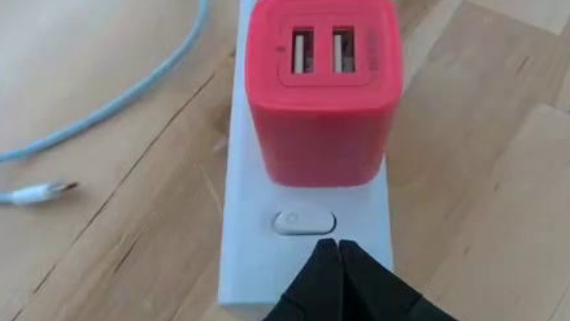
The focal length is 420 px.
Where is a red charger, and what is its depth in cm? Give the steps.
Location: (323, 81)
Opposite edges: (246, 87), (401, 87)
Apparent size = 401 − 246 = 155 px
Real size ≈ 3.1 cm
Depth = focal length × real size ÷ apparent size = 420 × 3.1 ÷ 155 = 8.4 cm
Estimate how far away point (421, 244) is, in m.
0.149
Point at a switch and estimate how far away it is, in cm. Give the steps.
Location: (305, 220)
Opposite edges: (274, 220), (335, 220)
Apparent size = 335 − 274 = 61 px
Real size ≈ 1.6 cm
Depth = focal length × real size ÷ apparent size = 420 × 1.6 ÷ 61 = 11.0 cm
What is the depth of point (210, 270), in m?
0.154
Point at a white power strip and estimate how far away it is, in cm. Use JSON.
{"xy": [265, 255], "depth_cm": 11.1}
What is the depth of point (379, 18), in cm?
9.0
